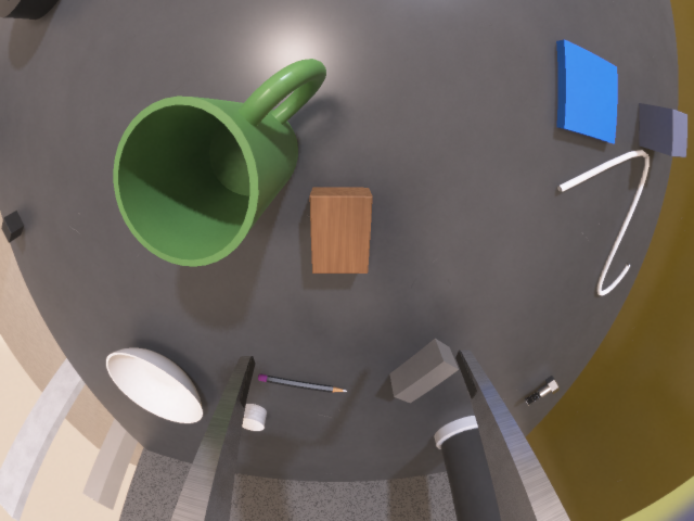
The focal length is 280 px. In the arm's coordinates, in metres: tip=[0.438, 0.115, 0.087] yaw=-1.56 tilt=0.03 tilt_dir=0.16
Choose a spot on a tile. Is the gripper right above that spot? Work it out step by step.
Tile: at (586, 92)
Going straight down, the gripper lands at: (350, 270)
Gap right in the picture ≈ 0.188 m
Gap up in the picture ≈ 0.166 m
Picture right, in the arm's axes = (cos(yaw), sin(yaw)) = (cos(-1.56), sin(-1.56)) = (0.011, -1.000)
Picture up, in the arm's axes = (-sin(yaw), cos(yaw)) = (1.000, 0.011)
Move = gap right · picture right + gap up · picture up = 0.188 · (0.011, -1.000) + 0.166 · (1.000, 0.011) = (0.168, -0.186) m
Goal = tip + move = (0.438, 0.115) + (0.168, -0.186) = (0.606, -0.071) m
Length of the move = √(0.168² + (-0.186)²) = 0.251 m
Lined up (within 0.02 m)? 0.251 ≥ 0.02, so no
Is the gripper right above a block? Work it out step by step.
Block: at (341, 229)
Going straight down, the gripper lands at: (350, 270)
Gap right in the picture ≈ -0.009 m
Gap up in the picture ≈ 0.044 m
Picture right, in the arm's axes = (cos(yaw), sin(yaw)) = (cos(-1.56), sin(-1.56)) = (0.011, -1.000)
Picture up, in the arm's axes = (-sin(yaw), cos(yaw)) = (1.000, 0.011)
Move = gap right · picture right + gap up · picture up = -0.009 · (0.011, -1.000) + 0.044 · (1.000, 0.011) = (0.044, 0.009) m
Goal = tip + move = (0.438, 0.115) + (0.044, 0.009) = (0.482, 0.124) m
Length of the move = √(0.044² + 0.009²) = 0.045 m
Lined up (within 0.02 m)? 0.045 ≥ 0.02, so no
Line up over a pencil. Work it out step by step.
Pencil: at (298, 383)
Going straight down, the gripper lands at: (350, 270)
Gap right in the picture ≈ -0.054 m
Gap up in the picture ≈ -0.138 m
Picture right, in the arm's axes = (cos(yaw), sin(yaw)) = (cos(-1.56), sin(-1.56)) = (0.011, -1.000)
Picture up, in the arm's axes = (-sin(yaw), cos(yaw)) = (1.000, 0.011)
Move = gap right · picture right + gap up · picture up = -0.054 · (0.011, -1.000) + (-0.138) · (1.000, 0.011) = (-0.139, 0.052) m
Goal = tip + move = (0.438, 0.115) + (-0.139, 0.052) = (0.299, 0.167) m
Length of the move = √((-0.139)² + 0.052²) = 0.148 m
Already lined up (within 0.02 m)? 0.148 ≥ 0.02, so no
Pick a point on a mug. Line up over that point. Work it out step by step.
Mug: at (205, 166)
Going straight down, the gripper lands at: (350, 270)
Gap right in the picture ≈ -0.098 m
Gap up in the picture ≈ 0.087 m
Picture right, in the arm's axes = (cos(yaw), sin(yaw)) = (cos(-1.56), sin(-1.56)) = (0.011, -1.000)
Picture up, in the arm's axes = (-sin(yaw), cos(yaw)) = (1.000, 0.011)
Move = gap right · picture right + gap up · picture up = -0.098 · (0.011, -1.000) + 0.087 · (1.000, 0.011) = (0.086, 0.099) m
Goal = tip + move = (0.438, 0.115) + (0.086, 0.099) = (0.524, 0.214) m
Length of the move = √(0.086² + 0.099²) = 0.131 m
Already lined up (within 0.02 m)? 0.131 ≥ 0.02, so no
